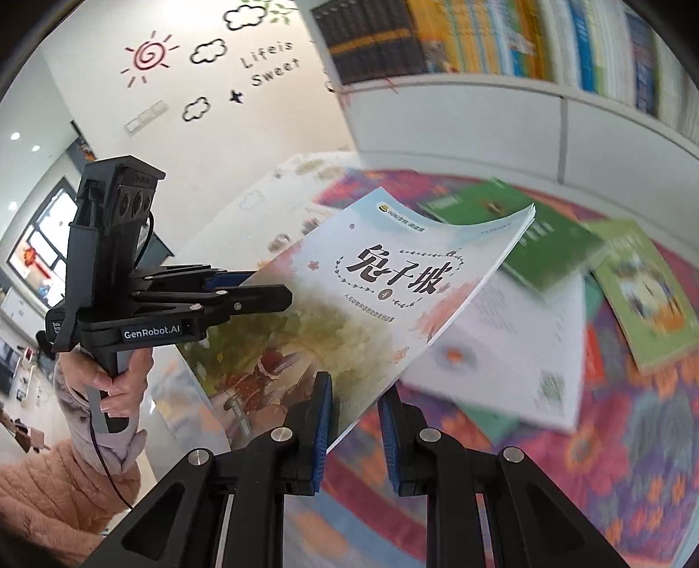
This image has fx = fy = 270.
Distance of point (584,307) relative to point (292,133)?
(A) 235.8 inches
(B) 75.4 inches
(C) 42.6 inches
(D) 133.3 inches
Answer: B
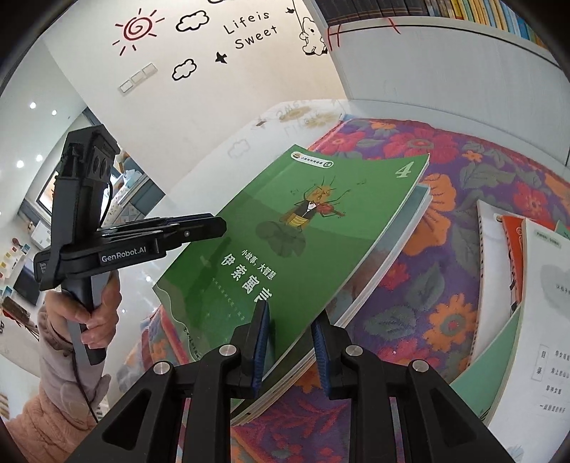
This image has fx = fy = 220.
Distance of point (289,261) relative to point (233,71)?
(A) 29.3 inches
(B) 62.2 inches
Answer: B
